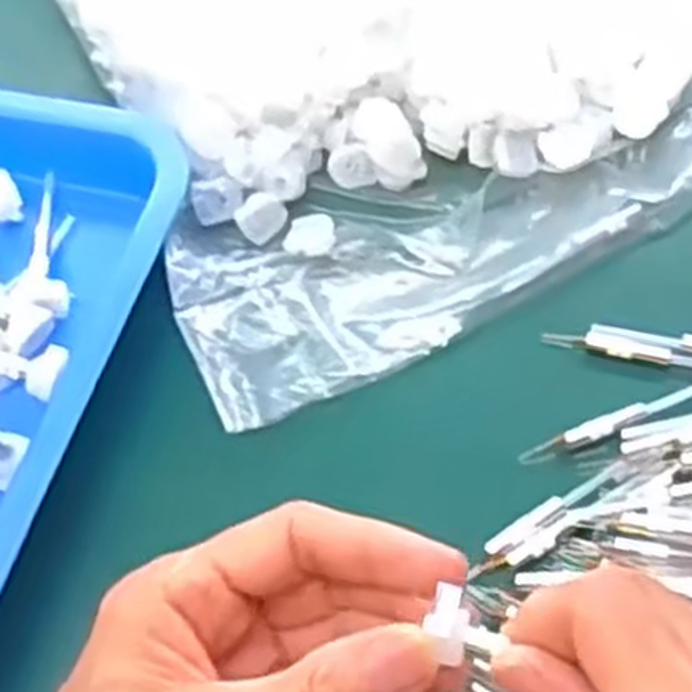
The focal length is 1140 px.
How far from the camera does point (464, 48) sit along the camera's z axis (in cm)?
43.6

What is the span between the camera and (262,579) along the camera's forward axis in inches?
11.68

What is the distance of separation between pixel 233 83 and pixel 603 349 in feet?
0.564

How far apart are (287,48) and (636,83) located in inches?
5.36

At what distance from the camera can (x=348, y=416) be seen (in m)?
0.398

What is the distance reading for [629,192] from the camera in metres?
0.414

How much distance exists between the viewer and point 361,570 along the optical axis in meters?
0.292

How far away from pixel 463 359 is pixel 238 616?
0.138 meters

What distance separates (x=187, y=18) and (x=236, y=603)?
0.841 ft

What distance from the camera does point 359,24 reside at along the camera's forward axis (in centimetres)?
44.8

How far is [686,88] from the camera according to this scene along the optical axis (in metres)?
0.429

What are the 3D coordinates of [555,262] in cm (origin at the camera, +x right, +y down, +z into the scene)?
(7.6, -3.0, 40.5)

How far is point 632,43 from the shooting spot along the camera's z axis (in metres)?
0.429

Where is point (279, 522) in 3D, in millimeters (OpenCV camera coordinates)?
(-16, 45, 297)

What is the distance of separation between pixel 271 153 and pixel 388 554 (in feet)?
0.619

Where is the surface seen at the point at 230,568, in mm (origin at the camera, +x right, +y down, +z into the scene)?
(-28, 55, 293)

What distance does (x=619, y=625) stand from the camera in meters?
0.243

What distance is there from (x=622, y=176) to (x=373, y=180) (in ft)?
0.313
